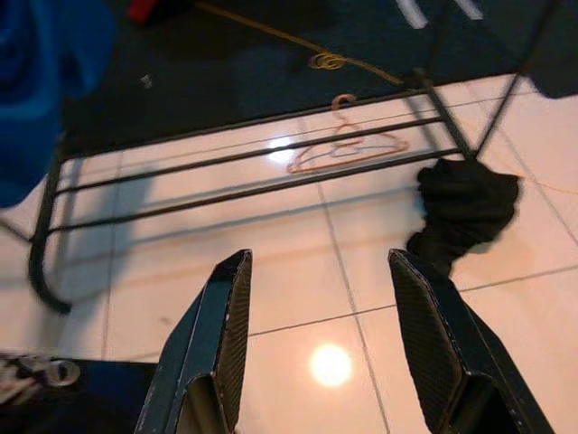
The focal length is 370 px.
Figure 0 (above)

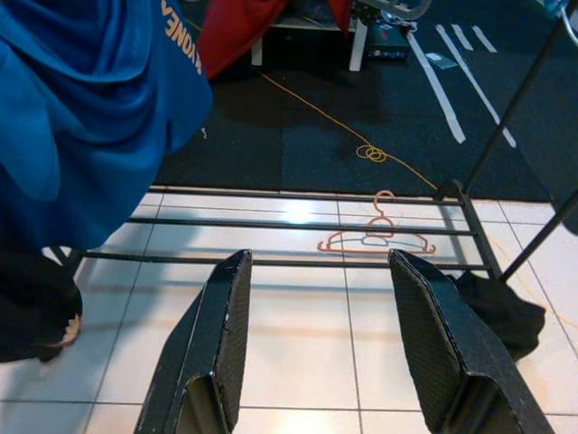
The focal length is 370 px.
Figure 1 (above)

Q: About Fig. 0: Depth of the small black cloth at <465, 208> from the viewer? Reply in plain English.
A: The small black cloth at <465, 208> is at a depth of 0.834 metres.
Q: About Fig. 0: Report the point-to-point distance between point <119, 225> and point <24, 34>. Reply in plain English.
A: The Euclidean distance from point <119, 225> to point <24, 34> measures 0.563 metres.
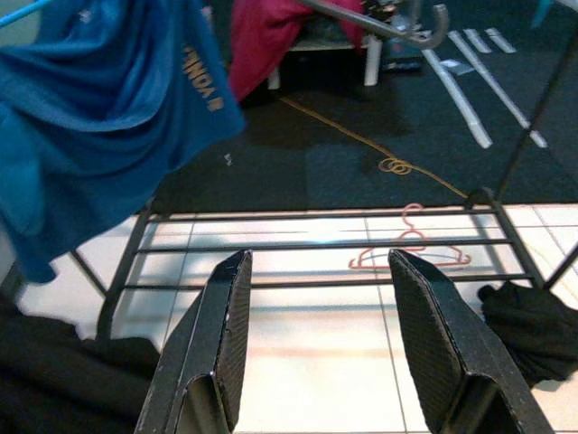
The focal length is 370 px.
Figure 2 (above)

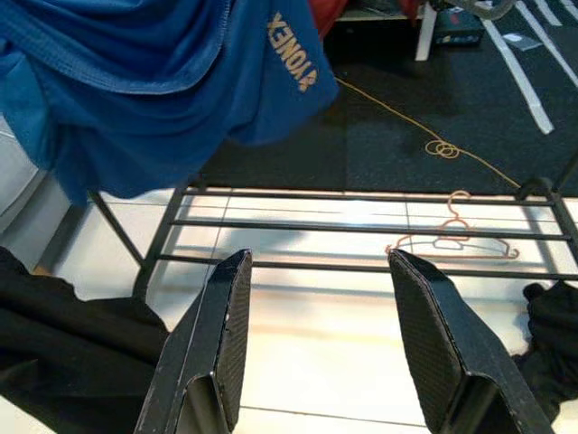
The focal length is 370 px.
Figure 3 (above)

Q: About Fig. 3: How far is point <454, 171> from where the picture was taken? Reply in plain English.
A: The distance between the lens and point <454, 171> is 1.164 metres.
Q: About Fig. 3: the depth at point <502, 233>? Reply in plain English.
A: The range from the camera to point <502, 233> is 0.926 metres.
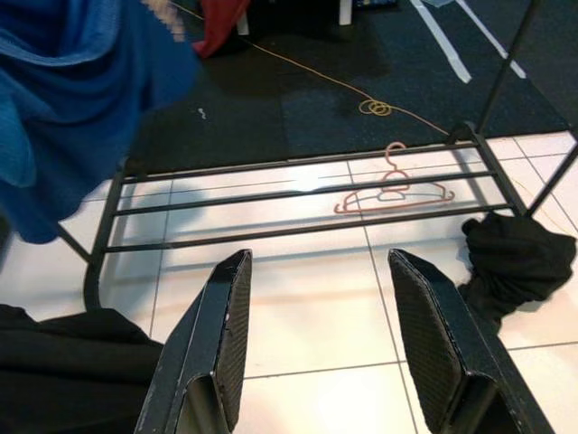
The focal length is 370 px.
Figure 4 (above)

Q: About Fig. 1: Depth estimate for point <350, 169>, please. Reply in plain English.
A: Looking through the camera, point <350, 169> is about 1.263 metres away.
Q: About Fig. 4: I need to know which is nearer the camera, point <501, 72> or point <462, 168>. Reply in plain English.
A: Of point <501, 72> and point <462, 168>, the one in front from the camera's view is point <501, 72>.
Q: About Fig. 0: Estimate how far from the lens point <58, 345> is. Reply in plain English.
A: The photo places point <58, 345> at a depth of 0.802 metres.
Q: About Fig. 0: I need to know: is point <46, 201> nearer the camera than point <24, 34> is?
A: no
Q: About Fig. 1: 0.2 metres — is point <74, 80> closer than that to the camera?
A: no
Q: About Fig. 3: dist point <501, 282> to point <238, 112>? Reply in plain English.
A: The actual distance between point <501, 282> and point <238, 112> is close to 0.832 metres.
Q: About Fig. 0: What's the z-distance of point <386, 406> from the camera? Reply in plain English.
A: The range from the camera to point <386, 406> is 0.730 metres.
